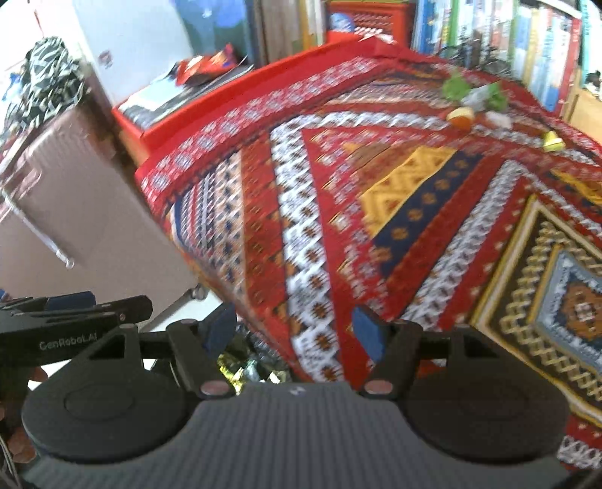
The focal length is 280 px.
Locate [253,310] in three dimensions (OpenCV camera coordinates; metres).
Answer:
(-0.037, 0.056, 0.217)

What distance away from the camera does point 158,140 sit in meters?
0.345

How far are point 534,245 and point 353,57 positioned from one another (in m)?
0.438

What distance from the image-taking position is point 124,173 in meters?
0.579

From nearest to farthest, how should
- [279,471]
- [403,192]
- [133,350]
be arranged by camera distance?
[279,471] → [133,350] → [403,192]

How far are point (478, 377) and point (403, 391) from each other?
0.065 ft

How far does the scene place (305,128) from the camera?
340mm

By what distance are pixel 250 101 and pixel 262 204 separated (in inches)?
7.78

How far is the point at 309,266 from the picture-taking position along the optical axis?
0.732 feet

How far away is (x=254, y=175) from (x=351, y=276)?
0.158m

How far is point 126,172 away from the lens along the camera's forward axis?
1.950 ft

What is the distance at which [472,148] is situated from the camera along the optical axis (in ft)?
0.924

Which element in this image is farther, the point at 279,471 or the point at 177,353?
the point at 177,353

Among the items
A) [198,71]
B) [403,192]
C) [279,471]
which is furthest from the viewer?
[198,71]

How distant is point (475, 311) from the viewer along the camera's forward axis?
176mm

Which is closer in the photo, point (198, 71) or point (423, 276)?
point (423, 276)

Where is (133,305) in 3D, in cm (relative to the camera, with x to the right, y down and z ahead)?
(-11.6, 4.6, 16.8)

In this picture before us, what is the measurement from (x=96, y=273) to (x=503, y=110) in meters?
0.975

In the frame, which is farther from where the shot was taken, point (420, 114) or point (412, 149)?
point (420, 114)

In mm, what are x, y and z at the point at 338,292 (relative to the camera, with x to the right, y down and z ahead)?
(29, 40, 207)

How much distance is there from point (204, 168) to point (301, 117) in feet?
0.493

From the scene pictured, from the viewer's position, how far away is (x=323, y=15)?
50.5cm

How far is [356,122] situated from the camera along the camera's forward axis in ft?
1.098
